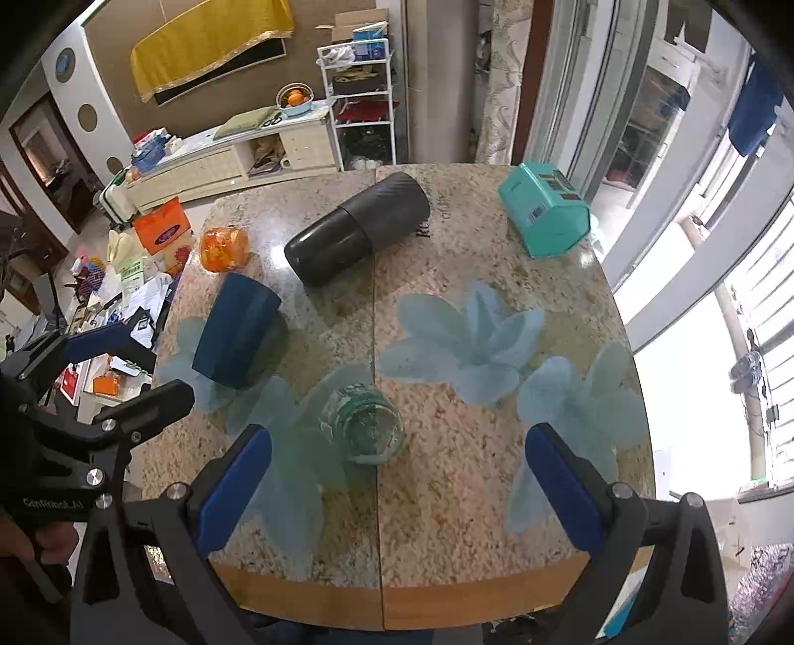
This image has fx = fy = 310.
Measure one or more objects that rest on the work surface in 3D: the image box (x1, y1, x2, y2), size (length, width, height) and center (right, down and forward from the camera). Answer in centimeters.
- black cylindrical bottle: [284, 172, 430, 286]; [17.6, 5.9, 7.8]; [-4.3, -10.2, 35.6] cm

